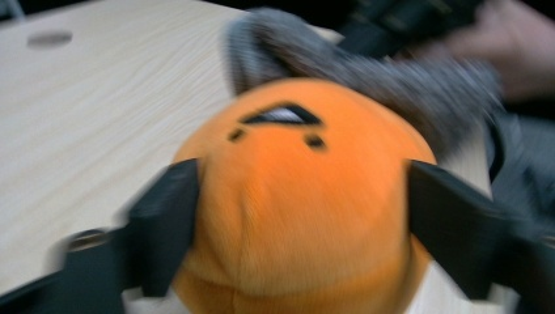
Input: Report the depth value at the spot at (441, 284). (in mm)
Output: 166 millimetres.
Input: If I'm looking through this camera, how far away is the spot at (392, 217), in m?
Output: 0.082 metres.
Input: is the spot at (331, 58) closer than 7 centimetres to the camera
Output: No.
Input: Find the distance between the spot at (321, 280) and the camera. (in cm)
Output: 7.4 centimetres.
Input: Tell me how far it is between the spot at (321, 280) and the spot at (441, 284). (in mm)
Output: 133 millimetres.
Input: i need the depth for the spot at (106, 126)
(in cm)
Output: 24.8 centimetres.
